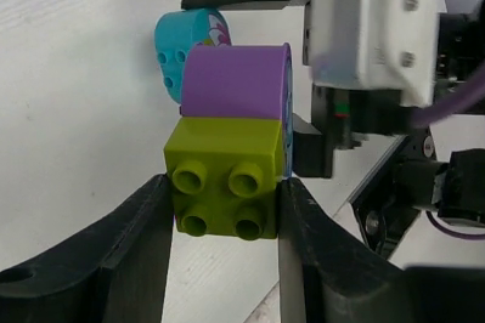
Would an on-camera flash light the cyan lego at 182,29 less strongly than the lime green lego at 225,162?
yes
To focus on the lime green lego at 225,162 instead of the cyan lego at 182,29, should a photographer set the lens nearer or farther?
nearer
